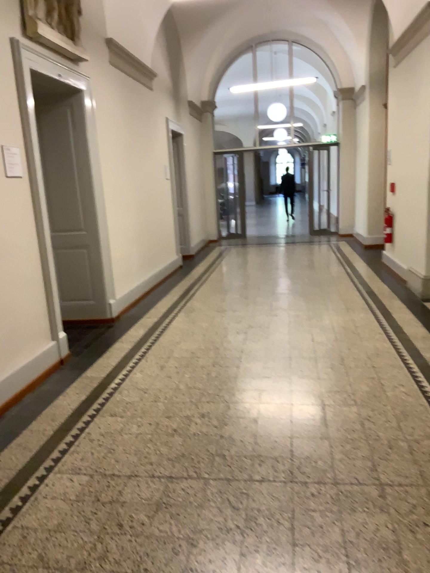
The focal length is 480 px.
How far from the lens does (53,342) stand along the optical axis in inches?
150

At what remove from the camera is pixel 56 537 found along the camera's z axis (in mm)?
2002

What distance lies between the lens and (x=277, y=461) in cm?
244

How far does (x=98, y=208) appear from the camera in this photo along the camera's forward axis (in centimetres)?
492

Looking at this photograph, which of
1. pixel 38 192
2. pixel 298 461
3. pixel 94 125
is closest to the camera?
pixel 298 461

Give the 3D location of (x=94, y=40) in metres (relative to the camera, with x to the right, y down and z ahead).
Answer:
(-1.18, -2.38, 4.66)

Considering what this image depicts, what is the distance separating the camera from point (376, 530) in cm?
193

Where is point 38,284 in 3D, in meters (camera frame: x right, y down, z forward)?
(-1.36, 0.00, 3.67)

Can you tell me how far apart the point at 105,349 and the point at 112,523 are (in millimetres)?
2335

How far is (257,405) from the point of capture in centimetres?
306

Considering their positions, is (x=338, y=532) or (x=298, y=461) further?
(x=298, y=461)

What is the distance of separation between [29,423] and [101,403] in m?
0.45

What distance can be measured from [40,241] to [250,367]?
1891mm

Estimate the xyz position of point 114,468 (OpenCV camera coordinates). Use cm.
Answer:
(-52, 94, 246)

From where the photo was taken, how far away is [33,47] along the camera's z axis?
3.72 metres

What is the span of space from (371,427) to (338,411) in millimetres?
246

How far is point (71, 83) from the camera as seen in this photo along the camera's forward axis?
4270 millimetres

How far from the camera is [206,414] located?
2.98m

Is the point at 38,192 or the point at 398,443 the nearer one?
the point at 398,443

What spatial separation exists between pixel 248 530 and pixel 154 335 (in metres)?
2.74

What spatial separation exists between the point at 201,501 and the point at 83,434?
0.96 m

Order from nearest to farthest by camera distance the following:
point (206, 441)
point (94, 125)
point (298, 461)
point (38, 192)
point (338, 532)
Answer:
1. point (338, 532)
2. point (298, 461)
3. point (206, 441)
4. point (38, 192)
5. point (94, 125)

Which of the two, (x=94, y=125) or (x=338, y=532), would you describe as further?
(x=94, y=125)
